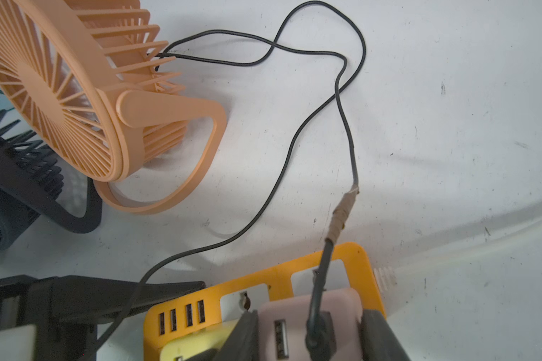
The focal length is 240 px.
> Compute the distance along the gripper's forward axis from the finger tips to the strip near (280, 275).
Roughly 52 millimetres.
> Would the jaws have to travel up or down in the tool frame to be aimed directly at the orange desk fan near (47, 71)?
Up.
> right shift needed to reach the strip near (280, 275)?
No.
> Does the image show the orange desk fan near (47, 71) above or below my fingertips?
Above.
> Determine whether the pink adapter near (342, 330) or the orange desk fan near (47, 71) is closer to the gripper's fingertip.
The pink adapter.
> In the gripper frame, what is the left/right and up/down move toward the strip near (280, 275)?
Left 12 millimetres and down 33 millimetres.
